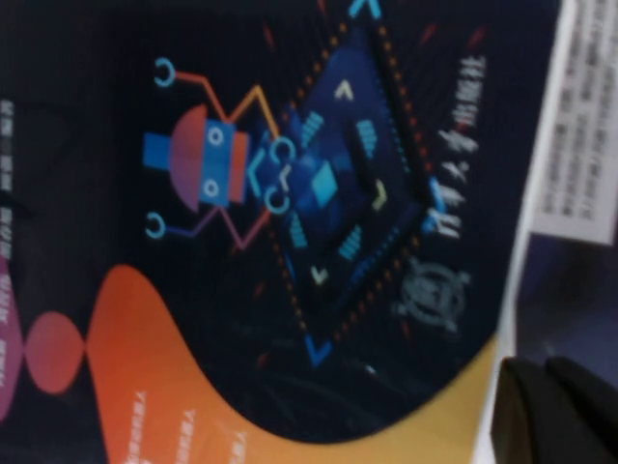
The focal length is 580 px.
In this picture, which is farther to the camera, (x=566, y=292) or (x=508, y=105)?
(x=566, y=292)

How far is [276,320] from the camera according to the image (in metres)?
0.145

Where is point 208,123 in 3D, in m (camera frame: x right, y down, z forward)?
(-0.024, -0.030, 0.144)

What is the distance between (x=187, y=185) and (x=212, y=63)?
3.0 centimetres

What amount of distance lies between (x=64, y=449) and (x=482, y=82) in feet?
0.521

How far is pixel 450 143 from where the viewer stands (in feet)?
0.403

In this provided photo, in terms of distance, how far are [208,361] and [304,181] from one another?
0.056 m

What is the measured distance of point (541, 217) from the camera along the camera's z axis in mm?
148

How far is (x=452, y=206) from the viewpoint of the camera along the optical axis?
0.124 metres

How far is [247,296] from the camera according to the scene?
14.7 cm

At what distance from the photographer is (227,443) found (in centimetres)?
15.7

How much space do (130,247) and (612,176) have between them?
0.404ft

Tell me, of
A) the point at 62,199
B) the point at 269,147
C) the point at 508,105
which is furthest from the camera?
the point at 62,199

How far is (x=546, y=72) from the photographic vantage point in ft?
0.377

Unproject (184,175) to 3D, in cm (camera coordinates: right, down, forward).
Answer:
(-3.1, -1.8, 14.9)

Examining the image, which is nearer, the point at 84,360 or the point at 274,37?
the point at 274,37

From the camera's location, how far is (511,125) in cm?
11.8

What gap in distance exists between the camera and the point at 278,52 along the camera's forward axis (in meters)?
0.135

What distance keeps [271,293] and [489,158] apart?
6.0cm

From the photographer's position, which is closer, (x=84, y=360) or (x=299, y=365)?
(x=299, y=365)

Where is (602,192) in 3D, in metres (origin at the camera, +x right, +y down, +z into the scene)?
(0.071, -0.013, 0.142)

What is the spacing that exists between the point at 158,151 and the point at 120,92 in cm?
1.9

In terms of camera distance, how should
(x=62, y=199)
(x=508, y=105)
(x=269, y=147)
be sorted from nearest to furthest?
(x=508, y=105)
(x=269, y=147)
(x=62, y=199)
